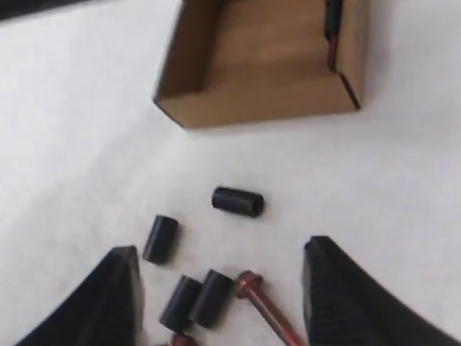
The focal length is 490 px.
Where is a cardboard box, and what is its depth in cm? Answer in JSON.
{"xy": [247, 54], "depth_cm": 42.9}
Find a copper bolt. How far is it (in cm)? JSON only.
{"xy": [249, 282], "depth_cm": 30.6}
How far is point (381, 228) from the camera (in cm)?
29.4
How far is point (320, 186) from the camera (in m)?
0.327
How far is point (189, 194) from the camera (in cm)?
37.5
